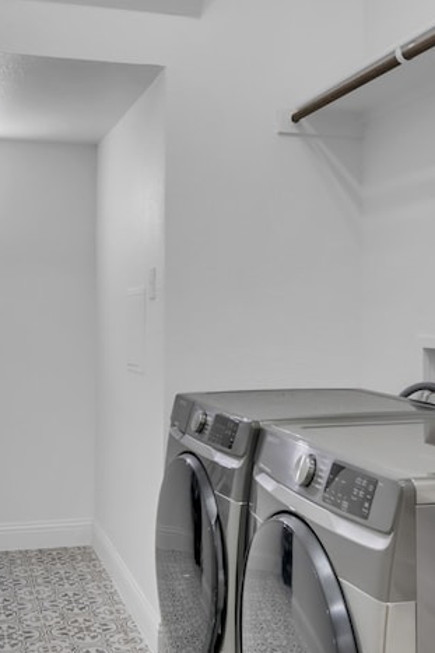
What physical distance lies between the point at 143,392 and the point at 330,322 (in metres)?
0.71

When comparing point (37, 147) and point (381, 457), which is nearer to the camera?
point (381, 457)

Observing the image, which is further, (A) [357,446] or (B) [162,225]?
(B) [162,225]

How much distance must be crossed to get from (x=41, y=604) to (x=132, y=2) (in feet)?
7.26

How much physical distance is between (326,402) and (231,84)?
1.12 m

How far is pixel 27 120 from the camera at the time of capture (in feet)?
11.6

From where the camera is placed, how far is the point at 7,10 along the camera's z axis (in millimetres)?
2629

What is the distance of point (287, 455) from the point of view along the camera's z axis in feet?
6.07

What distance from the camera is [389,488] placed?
1.46 m

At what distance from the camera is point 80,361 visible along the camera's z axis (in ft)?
13.5

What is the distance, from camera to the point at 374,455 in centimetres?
164

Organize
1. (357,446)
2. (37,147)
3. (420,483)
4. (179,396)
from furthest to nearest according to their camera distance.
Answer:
(37,147) → (179,396) → (357,446) → (420,483)

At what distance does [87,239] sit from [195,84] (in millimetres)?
1446

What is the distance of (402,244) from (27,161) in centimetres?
199

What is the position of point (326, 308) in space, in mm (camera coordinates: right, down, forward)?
(366, -66, 2960)

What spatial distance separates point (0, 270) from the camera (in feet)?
13.0

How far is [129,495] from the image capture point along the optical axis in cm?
338

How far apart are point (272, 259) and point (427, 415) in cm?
89

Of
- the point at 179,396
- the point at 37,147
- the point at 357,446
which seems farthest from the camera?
the point at 37,147

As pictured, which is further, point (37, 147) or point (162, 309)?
point (37, 147)

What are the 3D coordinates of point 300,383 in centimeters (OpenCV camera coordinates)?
(27, 18, 294)

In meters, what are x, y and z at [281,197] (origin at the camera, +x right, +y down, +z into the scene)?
(0.22, -0.44, 2.91)

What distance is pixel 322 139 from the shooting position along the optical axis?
292 cm
